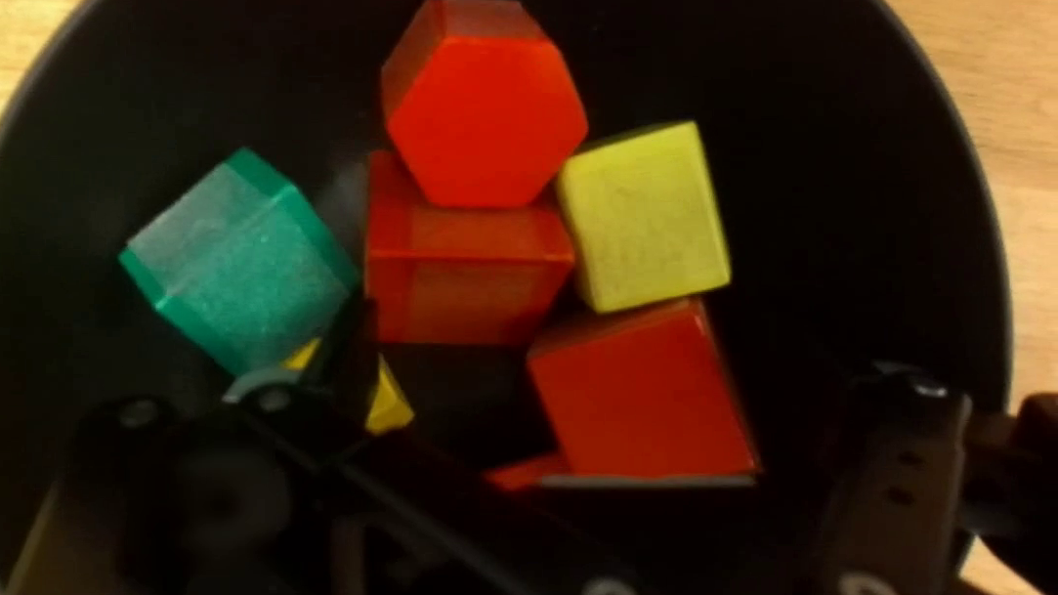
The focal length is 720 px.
Q1. Pushed sideways the short way to the frame's border, which border does the green block at (238,262) hit, left or right?
A1. left

Q2. If you convert top-origin pixel y to y-up coordinates using y' = height - y, which has the smaller y', the lowest red block at (647,403) or the green block at (238,262)?
A2. the lowest red block

Q3. Suppose the frame were flipped horizontally; would the green block at (238,262) then be leftward of the lowest red block at (647,403)?
A3. no

